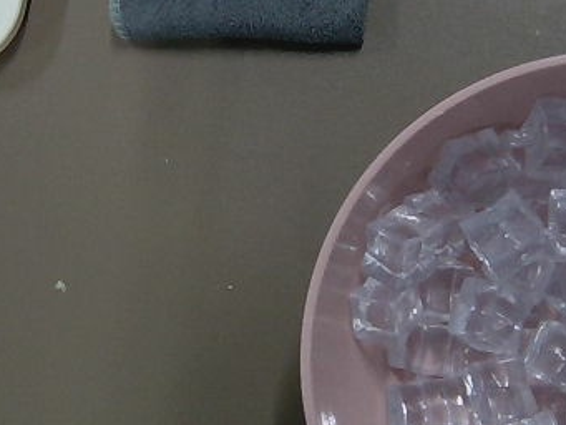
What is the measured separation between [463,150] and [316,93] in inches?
4.22

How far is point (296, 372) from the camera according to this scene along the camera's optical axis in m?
0.352

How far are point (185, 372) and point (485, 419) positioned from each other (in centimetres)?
14.0

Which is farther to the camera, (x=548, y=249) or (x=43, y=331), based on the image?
(x=43, y=331)

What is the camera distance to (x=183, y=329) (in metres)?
0.362

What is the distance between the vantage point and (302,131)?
361 mm

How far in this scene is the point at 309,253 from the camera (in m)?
0.356

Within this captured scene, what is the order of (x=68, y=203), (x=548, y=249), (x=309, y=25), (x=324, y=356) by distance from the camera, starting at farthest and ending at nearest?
(x=68, y=203) → (x=309, y=25) → (x=548, y=249) → (x=324, y=356)

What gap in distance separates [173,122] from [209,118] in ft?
0.060

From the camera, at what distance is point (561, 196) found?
0.927 feet

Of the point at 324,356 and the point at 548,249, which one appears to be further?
the point at 548,249

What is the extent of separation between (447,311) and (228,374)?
0.113 meters

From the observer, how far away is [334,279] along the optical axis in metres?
0.263

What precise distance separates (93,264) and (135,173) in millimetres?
49

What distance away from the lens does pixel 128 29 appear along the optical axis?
0.368 meters

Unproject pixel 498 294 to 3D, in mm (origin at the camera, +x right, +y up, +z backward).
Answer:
(82, -31, -291)

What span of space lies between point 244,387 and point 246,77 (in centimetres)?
14.6

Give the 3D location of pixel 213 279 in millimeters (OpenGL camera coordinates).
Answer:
(-33, -32, -362)

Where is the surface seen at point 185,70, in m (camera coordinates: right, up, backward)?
(-0.048, 0.069, -0.374)

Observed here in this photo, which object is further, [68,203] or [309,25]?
[68,203]

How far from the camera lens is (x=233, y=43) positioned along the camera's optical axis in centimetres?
37.1

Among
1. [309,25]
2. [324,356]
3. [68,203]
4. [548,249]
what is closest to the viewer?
[324,356]

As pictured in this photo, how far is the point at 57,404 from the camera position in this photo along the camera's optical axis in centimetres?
36.9
